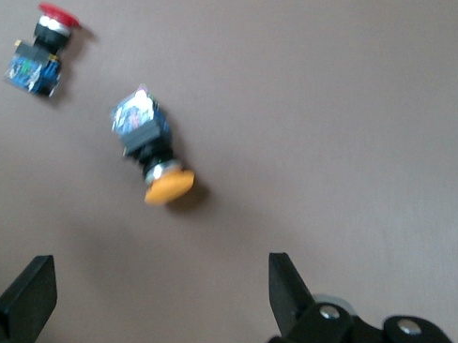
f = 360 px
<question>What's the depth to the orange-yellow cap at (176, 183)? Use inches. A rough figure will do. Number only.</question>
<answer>10</answer>
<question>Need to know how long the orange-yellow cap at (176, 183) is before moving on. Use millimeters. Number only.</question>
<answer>39</answer>
